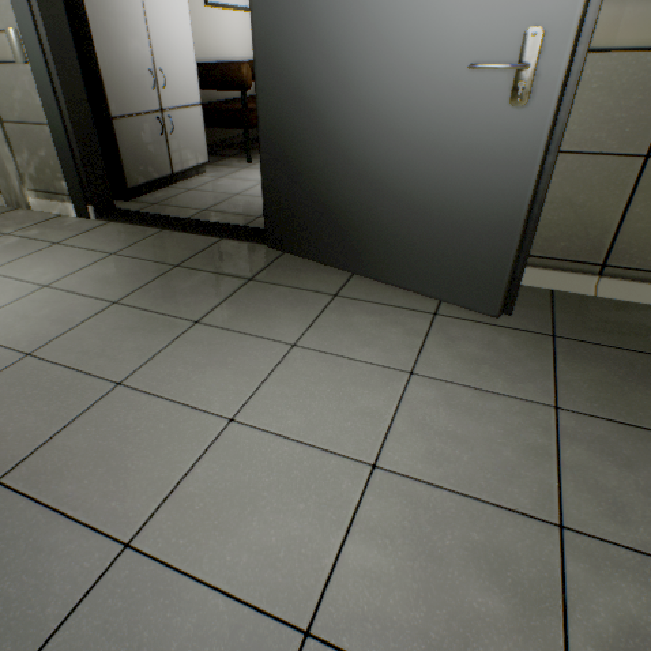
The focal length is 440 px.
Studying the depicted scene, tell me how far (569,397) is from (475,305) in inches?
23.3

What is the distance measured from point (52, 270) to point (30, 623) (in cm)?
211

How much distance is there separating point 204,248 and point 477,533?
2.29 metres

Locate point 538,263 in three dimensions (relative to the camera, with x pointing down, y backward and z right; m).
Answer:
(-0.31, -2.32, 1.08)

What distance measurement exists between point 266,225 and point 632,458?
2.10 meters

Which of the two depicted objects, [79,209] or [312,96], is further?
[79,209]

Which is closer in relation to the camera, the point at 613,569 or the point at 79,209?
the point at 613,569

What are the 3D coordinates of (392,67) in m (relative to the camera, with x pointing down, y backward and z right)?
(-1.04, -1.85, 0.27)

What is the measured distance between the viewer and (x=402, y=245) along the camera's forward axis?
7.05 feet

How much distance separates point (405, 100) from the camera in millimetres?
1873

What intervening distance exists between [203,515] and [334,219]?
64.9 inches

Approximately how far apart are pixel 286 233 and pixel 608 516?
2.01 meters

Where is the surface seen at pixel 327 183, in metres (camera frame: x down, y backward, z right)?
(-0.72, -2.27, 0.00)

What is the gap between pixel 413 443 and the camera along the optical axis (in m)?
1.38

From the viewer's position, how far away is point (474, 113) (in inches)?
68.3

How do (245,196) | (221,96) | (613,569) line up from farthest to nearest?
(221,96), (245,196), (613,569)

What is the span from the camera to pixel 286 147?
2338 mm

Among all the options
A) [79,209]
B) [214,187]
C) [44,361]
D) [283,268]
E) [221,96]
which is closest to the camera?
[44,361]

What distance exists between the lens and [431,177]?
193 cm

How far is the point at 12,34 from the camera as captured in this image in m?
2.77

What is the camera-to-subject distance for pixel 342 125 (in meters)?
2.09

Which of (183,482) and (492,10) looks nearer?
(183,482)

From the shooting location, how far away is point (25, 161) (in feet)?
10.9
